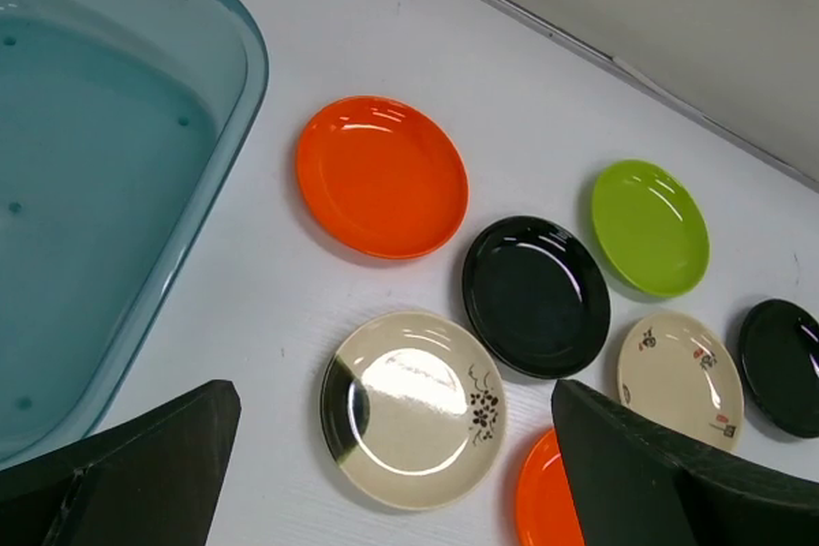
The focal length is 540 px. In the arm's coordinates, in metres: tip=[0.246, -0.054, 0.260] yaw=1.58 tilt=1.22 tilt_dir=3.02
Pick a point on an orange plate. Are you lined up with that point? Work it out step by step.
Orange plate: at (380, 171)
Where the gripper would land if lowered vertically: (285, 458)
Offset right in the picture ≈ 0.062 m
Offset up in the picture ≈ 0.240 m
Picture right, in the arm's axes = (cos(yaw), sin(yaw)) = (cos(1.58), sin(1.58)) = (-0.009, 1.000)
Picture up, in the arm's axes = (-sin(yaw), cos(yaw)) = (-1.000, -0.009)
Move = offset right · picture right + offset up · picture up = 0.062 · (-0.009, 1.000) + 0.240 · (-1.000, -0.009) = (-0.241, 0.060) m
Goal = tip + move = (0.246, -0.054) + (-0.241, 0.060) = (0.005, 0.006) m
Length of the move = √((-0.241)² + 0.060²) = 0.248 m
Lined up (within 0.02 m)? 0.248 ≥ 0.02, so no
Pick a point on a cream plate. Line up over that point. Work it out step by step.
Cream plate: at (414, 407)
Where the gripper would land if lowered vertically: (285, 458)
Offset right in the picture ≈ 0.097 m
Offset up in the picture ≈ 0.041 m
Picture right, in the arm's axes = (cos(yaw), sin(yaw)) = (cos(1.58), sin(1.58)) = (-0.009, 1.000)
Picture up, in the arm's axes = (-sin(yaw), cos(yaw)) = (-1.000, -0.009)
Move = offset right · picture right + offset up · picture up = 0.097 · (-0.009, 1.000) + 0.041 · (-1.000, -0.009) = (-0.042, 0.097) m
Goal = tip + move = (0.246, -0.054) + (-0.042, 0.097) = (0.204, 0.043) m
Length of the move = √((-0.042)² + 0.097²) = 0.106 m
Lined up to begin with (within 0.02 m)? 0.106 ≥ 0.02, so no
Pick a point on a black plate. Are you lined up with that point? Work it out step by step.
Black plate: at (533, 284)
Where the gripper would land if lowered vertically: (285, 458)
Offset right in the picture ≈ 0.207 m
Offset up in the picture ≈ 0.156 m
Picture right, in the arm's axes = (cos(yaw), sin(yaw)) = (cos(1.58), sin(1.58)) = (-0.009, 1.000)
Picture up, in the arm's axes = (-sin(yaw), cos(yaw)) = (-1.000, -0.009)
Move = offset right · picture right + offset up · picture up = 0.207 · (-0.009, 1.000) + 0.156 · (-1.000, -0.009) = (-0.158, 0.206) m
Goal = tip + move = (0.246, -0.054) + (-0.158, 0.206) = (0.088, 0.152) m
Length of the move = √((-0.158)² + 0.206²) = 0.260 m
Lined up (within 0.02 m)? 0.260 ≥ 0.02, so no
